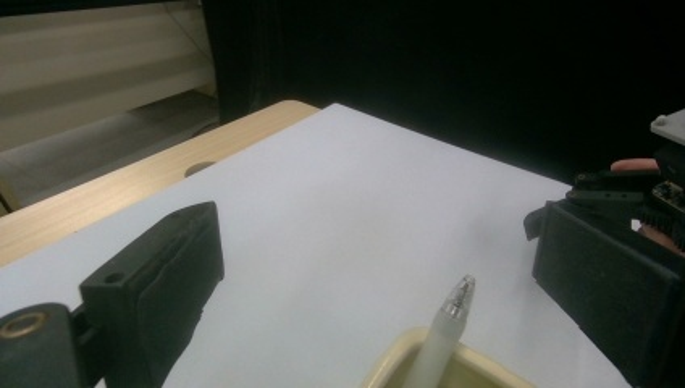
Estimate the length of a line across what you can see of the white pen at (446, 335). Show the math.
True size ~ 1.0 cm
Opposite edges: (431, 328), (457, 340)
Size in the image = sqrt((457 - 431)**2 + (340 - 328)**2) = 29 px
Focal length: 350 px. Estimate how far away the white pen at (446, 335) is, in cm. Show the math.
Distance from the camera = focal length * true size / size in the image = 350 * 1.0 / 29 = 12.1 cm
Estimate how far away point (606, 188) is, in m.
0.280
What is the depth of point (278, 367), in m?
0.233
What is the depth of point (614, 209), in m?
0.262
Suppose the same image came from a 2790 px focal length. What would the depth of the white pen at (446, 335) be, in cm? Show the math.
Distance from the camera = focal length * true size / size in the image = 2790 * 1.0 / 29 = 96.2 cm
